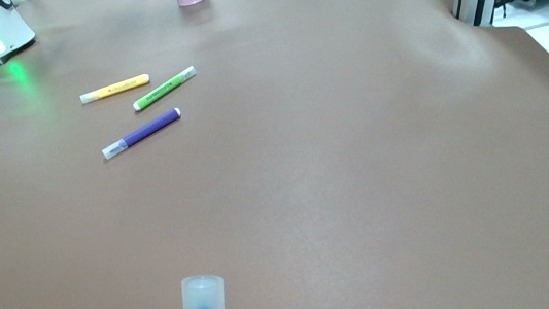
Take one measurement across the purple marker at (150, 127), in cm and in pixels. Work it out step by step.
True size ≈ 12.9 cm
Endpoints: (104, 154), (179, 111)
Size in pixels = sqrt((179 - 104)^2 + (154 - 111)^2) = 86 px
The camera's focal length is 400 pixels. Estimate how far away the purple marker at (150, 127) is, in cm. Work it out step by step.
Depth = focal length * true size / size in pixels = 400 * 12.9 / 86 = 60.0 cm
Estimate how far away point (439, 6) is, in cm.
67.2
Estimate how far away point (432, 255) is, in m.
0.35
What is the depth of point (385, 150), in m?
0.45
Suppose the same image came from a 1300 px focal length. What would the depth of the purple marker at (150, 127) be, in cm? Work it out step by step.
Depth = focal length * true size / size in pixels = 1300 * 12.9 / 86 = 195.0 cm
